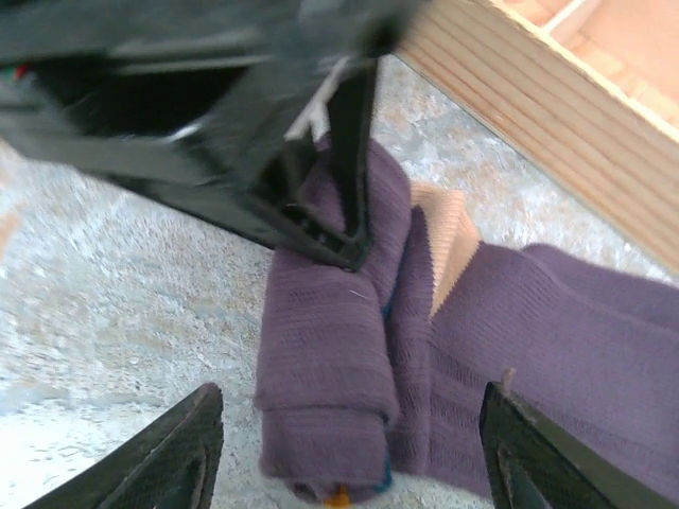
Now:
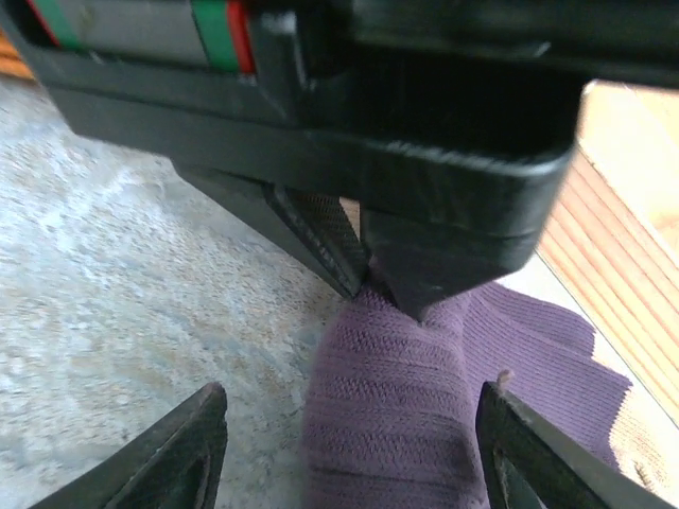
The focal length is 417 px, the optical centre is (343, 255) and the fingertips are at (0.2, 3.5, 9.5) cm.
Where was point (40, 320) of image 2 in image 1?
[74, 308]
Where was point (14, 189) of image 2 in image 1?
[50, 217]
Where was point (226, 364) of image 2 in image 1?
[215, 328]
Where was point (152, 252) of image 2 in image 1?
[151, 248]
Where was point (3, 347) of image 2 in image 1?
[51, 329]
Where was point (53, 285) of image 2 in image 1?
[80, 282]
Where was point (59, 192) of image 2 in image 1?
[81, 214]
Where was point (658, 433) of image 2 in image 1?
out of view
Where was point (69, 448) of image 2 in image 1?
[99, 395]
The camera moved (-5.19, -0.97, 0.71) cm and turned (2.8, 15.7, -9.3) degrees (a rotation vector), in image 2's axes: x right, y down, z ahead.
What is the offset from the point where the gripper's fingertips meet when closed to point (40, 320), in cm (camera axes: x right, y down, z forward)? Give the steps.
Same point in image 1: (74, 308)
Lens distortion: small
Without the rotation = (74, 308) rotated by (-2.8, -15.7, 9.3) degrees = (-140, 279)
Parallax in x = -140 − 40 = -180 px
Pixels from centre = -140 − 343 = -483 px
Depth = (focal length × move right − pixels from centre × move ahead) ÷ parallax = (417 × (-5.19) − (-483) × 0.71) ÷ (-180) = (-2164.23 − (-342.93)) ÷ (-180) = -1821.3 ÷ (-180) = 10.1 cm
Right of the camera ≈ -7.5 cm
Down from the camera ≈ 1.6 cm
Offset = (right, down, depth) − fingertips = (-7.5, 1.6, 10.1) − (0.2, 3.5, 9.5) = (-7.7, -1.9, 0.6) cm
Would closing now pinch that exact spot? no
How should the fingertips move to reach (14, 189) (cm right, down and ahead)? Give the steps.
Same point in image 1: (50, 217)
Lens distortion: small
Without the rotation = (50, 217) rotated by (-2.8, -15.7, 9.3) degrees = (-151, 159)
Parallax in x = -151 − 14 = -165 px
Pixels from centre = -151 − 343 = -494 px
Depth = (focal length × move right − pixels from centre × move ahead) ÷ parallax = (417 × (-5.19) − (-494) × 0.71) ÷ (-165) = (-2164.23 − (-350.74)) ÷ (-165) = -1813.49 ÷ (-165) = 11.0 cm
Right of the camera = (x − centre x) × depth ÷ focal length = (14 − 343) × 11.0 ÷ 417 = -8.7 cm
Down from the camera = (y − centre y) × depth ÷ focal length = (189 − 255) × 11.0 ÷ 417 = -1.7 cm
Offset = (right, down, depth) − fingertips = (-8.7, -1.7, 11.0) − (0.2, 3.5, 9.5) = (-8.9, -5.2, 1.5) cm
Would closing now pinch that exact spot? no
